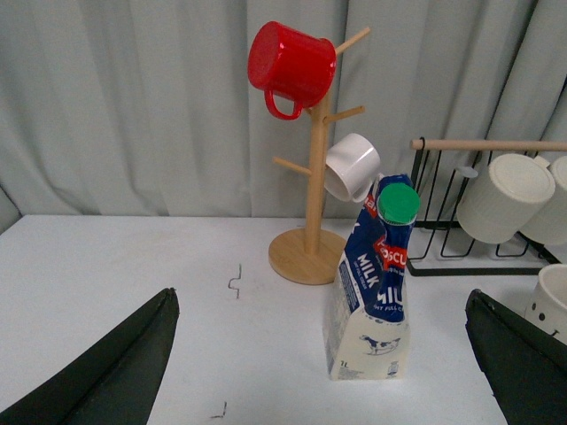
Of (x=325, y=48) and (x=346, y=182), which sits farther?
(x=346, y=182)

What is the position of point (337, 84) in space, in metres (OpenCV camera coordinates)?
(0.073, -0.179, 0.474)

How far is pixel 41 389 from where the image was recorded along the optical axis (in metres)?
0.063

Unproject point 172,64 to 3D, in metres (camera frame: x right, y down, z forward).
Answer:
(-0.144, -0.200, 0.456)

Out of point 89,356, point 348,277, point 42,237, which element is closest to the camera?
point 89,356

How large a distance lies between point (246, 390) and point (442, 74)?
18.38 inches

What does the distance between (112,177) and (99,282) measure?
0.177 meters

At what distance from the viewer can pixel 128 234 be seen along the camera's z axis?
57.7 cm

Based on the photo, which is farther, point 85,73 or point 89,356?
point 85,73

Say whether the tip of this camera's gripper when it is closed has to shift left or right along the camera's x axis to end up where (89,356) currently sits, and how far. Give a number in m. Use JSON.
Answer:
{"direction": "left", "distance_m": 0.048}

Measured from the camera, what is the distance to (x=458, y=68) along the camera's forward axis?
477 millimetres

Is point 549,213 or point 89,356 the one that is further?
point 549,213

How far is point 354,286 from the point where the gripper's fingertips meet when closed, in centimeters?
23.6

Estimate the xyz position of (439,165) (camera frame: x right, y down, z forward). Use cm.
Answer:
(23.6, -8.0, 53.2)

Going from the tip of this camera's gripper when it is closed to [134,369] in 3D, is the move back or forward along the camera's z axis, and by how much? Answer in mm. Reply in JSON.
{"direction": "back", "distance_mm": 25}

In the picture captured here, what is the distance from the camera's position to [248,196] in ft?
1.944

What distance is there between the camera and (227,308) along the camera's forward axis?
44.4 cm

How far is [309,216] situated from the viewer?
19.08 inches

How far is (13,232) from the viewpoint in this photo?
0.577 meters

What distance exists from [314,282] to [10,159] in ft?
1.655

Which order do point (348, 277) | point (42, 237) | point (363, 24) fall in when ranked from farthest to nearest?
point (42, 237) → point (363, 24) → point (348, 277)

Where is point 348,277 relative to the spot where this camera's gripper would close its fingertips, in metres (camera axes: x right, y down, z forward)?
(0.054, 0.036, 0.239)

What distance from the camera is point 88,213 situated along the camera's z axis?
2.059 feet

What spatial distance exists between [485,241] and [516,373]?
1.476ft

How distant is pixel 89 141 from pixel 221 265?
0.875 ft

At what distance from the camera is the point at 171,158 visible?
0.540 metres

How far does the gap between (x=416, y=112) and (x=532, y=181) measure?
179mm
